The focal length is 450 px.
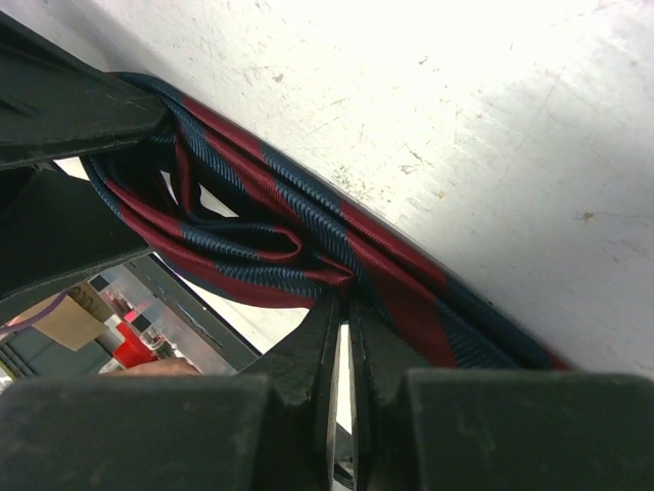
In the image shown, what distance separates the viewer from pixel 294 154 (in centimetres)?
12.0

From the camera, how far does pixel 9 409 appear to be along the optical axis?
3.3cm

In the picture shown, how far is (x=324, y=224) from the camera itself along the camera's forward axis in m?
0.12

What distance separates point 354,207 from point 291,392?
0.06m

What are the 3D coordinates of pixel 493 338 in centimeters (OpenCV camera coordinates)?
(4.2, 2.3, 10.9)

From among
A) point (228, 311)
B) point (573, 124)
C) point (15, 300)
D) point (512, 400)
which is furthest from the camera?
point (228, 311)

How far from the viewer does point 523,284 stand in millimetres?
92

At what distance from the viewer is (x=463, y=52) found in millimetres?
67

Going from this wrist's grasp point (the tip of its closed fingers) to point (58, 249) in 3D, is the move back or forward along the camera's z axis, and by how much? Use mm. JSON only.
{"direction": "forward", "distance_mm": 38}

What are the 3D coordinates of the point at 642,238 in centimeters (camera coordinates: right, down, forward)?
(5.0, -0.1, 6.6)

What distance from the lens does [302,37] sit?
8.8 centimetres

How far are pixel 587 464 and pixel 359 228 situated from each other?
3.55 inches

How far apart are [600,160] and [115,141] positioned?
13.1 centimetres

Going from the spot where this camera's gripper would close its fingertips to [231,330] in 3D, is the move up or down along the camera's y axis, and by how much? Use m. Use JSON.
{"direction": "down", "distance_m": 0.051}

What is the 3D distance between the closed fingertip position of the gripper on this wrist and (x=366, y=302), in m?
0.02

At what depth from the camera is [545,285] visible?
8.8cm

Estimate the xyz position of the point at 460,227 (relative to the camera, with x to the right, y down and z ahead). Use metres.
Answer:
(0.029, -0.004, 0.094)

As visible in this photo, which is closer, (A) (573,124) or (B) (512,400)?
(B) (512,400)

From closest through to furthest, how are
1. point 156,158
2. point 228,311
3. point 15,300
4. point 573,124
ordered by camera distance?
1. point 573,124
2. point 156,158
3. point 15,300
4. point 228,311

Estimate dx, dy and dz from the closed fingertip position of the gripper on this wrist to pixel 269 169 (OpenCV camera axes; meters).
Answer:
(-0.022, -0.040, -0.021)

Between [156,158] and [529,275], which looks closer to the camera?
[529,275]

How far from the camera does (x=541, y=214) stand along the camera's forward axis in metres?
0.08

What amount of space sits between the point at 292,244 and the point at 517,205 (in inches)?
2.89

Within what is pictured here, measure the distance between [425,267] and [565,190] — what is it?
44 mm

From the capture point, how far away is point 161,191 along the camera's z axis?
162 mm

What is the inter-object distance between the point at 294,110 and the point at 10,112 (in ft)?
0.28

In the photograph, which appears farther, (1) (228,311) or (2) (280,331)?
(1) (228,311)
